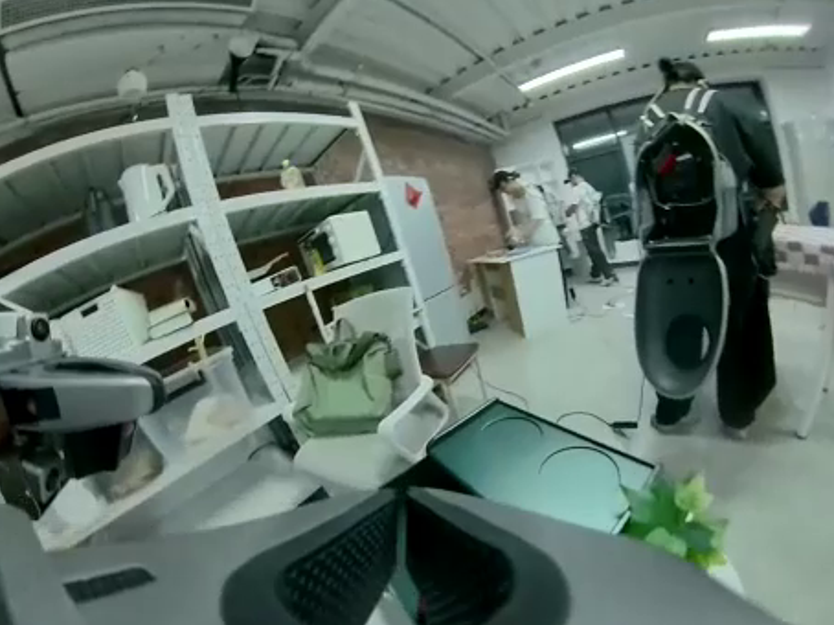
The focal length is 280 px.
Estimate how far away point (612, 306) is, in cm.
230.4
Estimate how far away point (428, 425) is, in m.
1.008
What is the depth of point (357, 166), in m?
2.202
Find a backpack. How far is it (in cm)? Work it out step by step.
Pixel: (349, 374)
Opposite edges: (339, 435), (358, 336)
Span in pixels = sqrt((358 - 339)^2 + (435 - 336)^2) = 101 px
True span ≈ 39.4 cm
Distance from the camera = focal length * true span / span in pixels = 280 * 39.4 / 101 = 109.2 cm
